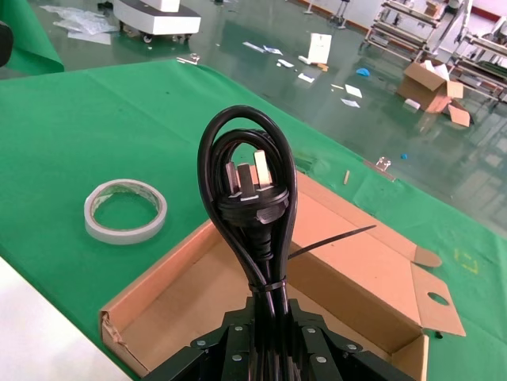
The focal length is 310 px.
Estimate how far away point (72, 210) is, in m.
0.348
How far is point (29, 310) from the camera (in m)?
0.256
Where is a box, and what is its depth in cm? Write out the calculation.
Position in the image: (423, 86)
Edge pixels: (404, 78), (450, 100)
Span in pixels = sqrt((450 - 404)^2 + (100 - 78)^2) = 51 px
Actual span ≈ 57.6 cm
Depth = focal length * actual span / span in pixels = 310 * 57.6 / 51 = 350.1 cm
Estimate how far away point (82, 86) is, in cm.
54.8
